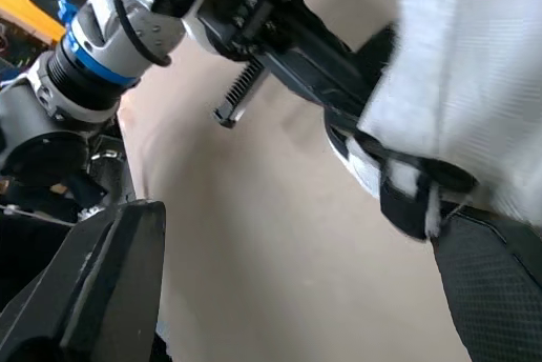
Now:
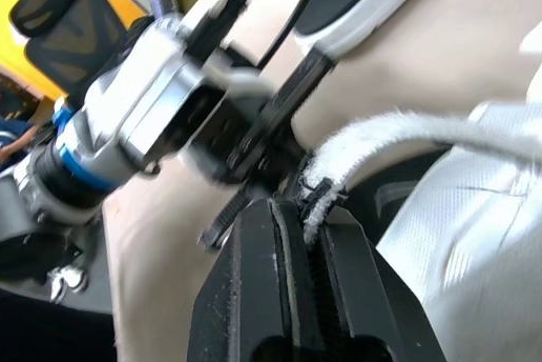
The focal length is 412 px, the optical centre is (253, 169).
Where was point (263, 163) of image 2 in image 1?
[271, 24]
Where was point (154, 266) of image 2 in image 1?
[175, 165]
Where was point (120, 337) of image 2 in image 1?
hidden
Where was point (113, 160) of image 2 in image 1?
[126, 47]
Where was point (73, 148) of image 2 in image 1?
[83, 41]
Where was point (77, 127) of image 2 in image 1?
[83, 24]
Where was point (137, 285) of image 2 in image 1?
[160, 184]
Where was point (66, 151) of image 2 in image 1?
[77, 44]
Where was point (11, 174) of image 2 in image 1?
[25, 77]
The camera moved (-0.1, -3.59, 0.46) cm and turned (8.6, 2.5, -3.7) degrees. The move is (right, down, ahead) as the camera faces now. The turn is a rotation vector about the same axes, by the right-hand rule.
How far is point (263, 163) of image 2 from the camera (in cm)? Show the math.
In image 1: (271, 24)
Lens distortion: small
With the camera's turn undone = (271, 24) rotated by (-8.6, -2.5, 3.7) degrees = (260, 91)
Shift in y = 91 - 163 = -72 px
Pixels from centre = 91 - 169 = -78 px
Depth = (focal length * move down - pixels from centre * move ahead) / shift = (412 * (-3.59) - (-78) * 0.46) / (-72) = (-1479.08 - (-35.88)) / (-72) = -1443.2 / (-72) = 20.0 cm
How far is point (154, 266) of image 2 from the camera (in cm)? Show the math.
In image 1: (175, 165)
Lens distortion: small
With the camera's turn undone = (175, 165) rotated by (-8.6, -2.5, 3.7) degrees = (154, 222)
Shift in y = 222 - 266 = -44 px
Pixels from centre = 222 - 169 = 53 px
Depth = (focal length * move down - pixels from centre * move ahead) / shift = (412 * (-3.59) - 53 * 0.46) / (-44) = (-1479.08 - 24.38) / (-44) = -1503.46 / (-44) = 34.2 cm
